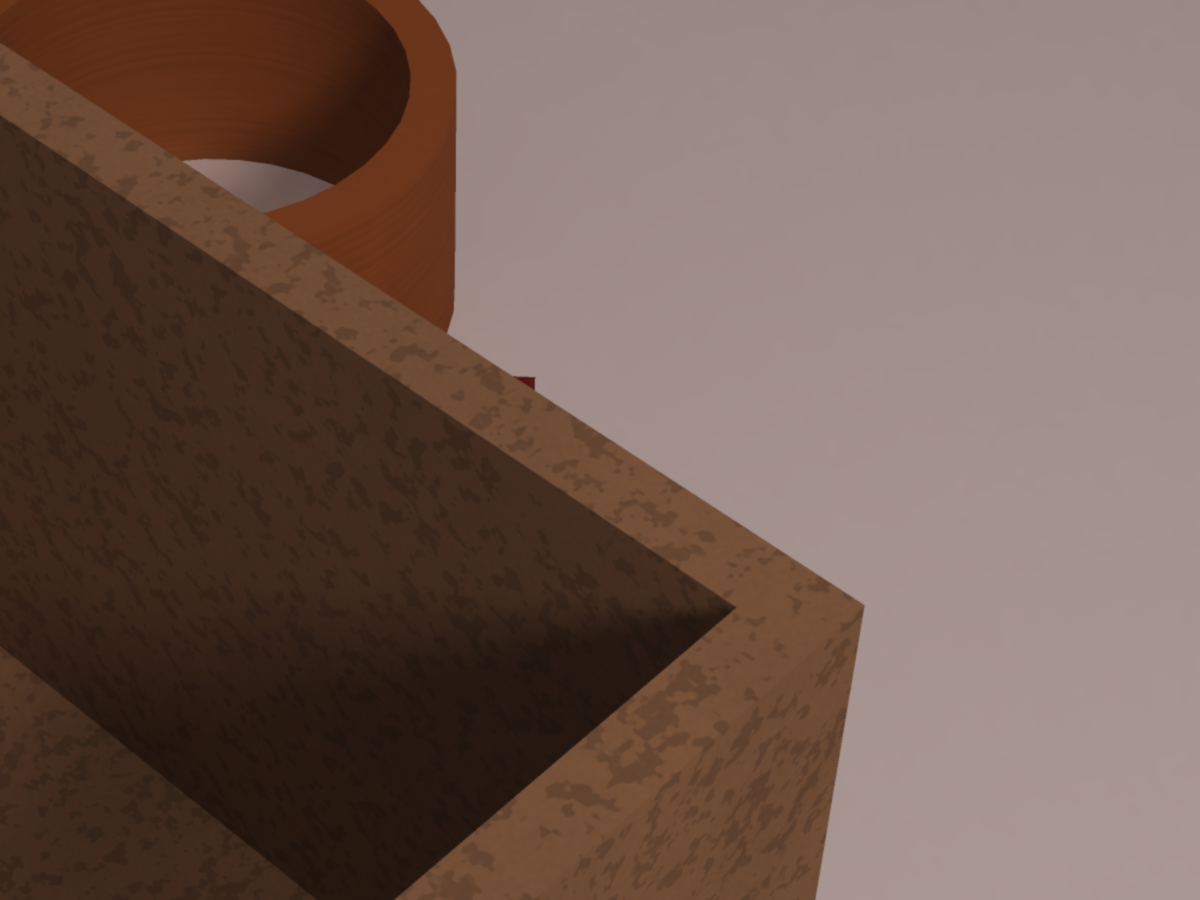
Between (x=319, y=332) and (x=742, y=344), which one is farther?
(x=742, y=344)

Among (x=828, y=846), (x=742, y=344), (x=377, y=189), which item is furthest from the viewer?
(x=742, y=344)

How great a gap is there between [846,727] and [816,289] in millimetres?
104

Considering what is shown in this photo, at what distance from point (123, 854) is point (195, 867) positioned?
0.036 ft

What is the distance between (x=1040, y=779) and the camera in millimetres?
428

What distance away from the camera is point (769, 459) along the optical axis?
47.6cm

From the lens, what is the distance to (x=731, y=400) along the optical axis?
486 millimetres

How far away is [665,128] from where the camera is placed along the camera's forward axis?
1.771 ft

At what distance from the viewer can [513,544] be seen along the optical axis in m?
0.313

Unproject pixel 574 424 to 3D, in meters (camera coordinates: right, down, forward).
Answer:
(-0.003, -0.003, 0.308)

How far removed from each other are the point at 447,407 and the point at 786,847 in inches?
2.48

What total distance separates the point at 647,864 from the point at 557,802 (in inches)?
0.60

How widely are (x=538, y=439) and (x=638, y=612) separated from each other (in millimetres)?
22

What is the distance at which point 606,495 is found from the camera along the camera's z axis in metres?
0.300

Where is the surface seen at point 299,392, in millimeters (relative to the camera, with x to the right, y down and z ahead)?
(-36, -7, 328)

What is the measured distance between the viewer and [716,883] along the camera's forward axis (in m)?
0.299

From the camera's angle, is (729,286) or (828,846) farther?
(729,286)

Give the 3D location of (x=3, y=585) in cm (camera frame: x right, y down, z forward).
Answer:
(-9.2, 2.1, 42.0)

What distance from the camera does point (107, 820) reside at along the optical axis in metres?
0.411

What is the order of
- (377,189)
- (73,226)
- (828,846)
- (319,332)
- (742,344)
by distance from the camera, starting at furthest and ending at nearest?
(742,344), (377,189), (828,846), (73,226), (319,332)

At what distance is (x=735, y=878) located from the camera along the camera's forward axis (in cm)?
30.2

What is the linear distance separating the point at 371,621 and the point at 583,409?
0.142 metres

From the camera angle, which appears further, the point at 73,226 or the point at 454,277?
the point at 454,277
